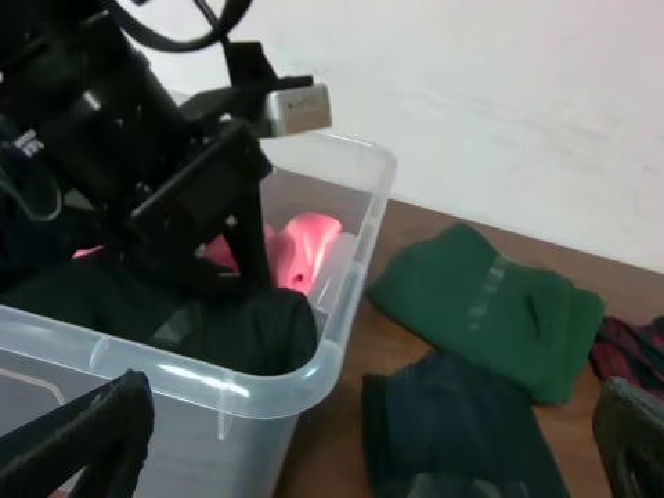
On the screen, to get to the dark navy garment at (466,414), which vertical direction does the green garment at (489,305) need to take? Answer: Down.
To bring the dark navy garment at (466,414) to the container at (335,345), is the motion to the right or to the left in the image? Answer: Left.
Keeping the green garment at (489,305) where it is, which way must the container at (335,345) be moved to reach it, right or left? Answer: Right.
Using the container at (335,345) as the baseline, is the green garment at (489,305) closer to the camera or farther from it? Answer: Farther.
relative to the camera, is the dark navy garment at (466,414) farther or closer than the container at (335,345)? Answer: Farther.
